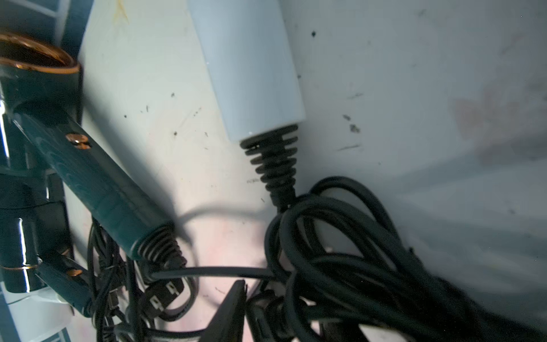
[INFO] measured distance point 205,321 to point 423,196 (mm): 171
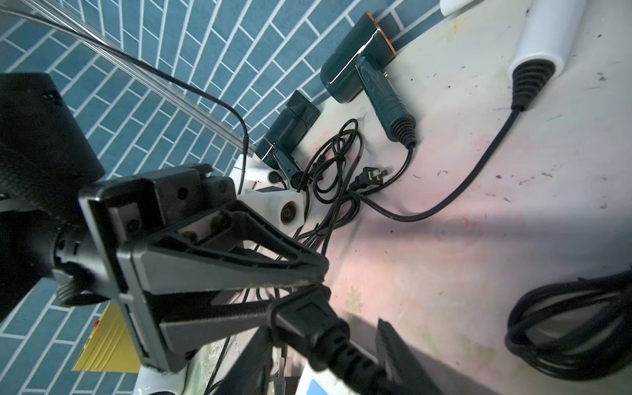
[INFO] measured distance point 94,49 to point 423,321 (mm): 922
